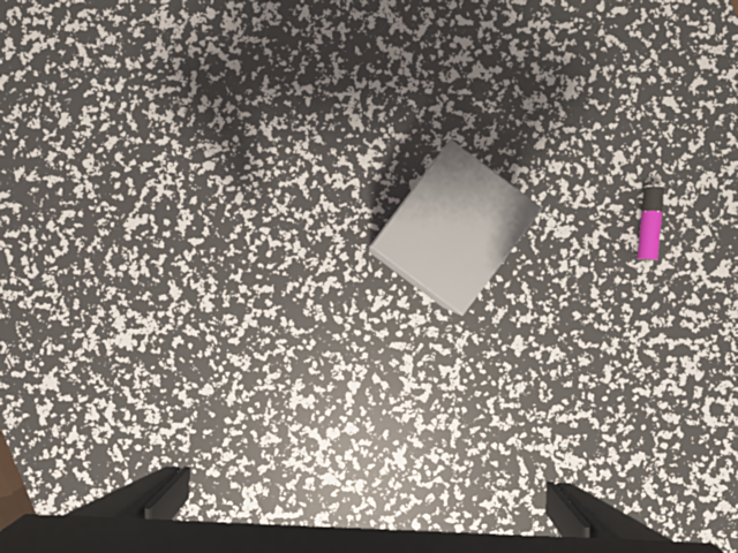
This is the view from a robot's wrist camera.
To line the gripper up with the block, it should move 41 mm right and 82 mm up.
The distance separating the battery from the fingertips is 234 mm.
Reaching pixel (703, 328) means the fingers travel 203 mm right, 26 mm up and 150 mm forward.
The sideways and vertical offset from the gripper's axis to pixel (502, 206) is 63 mm right and 92 mm up.
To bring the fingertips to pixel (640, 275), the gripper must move 164 mm right, 59 mm up and 150 mm forward.
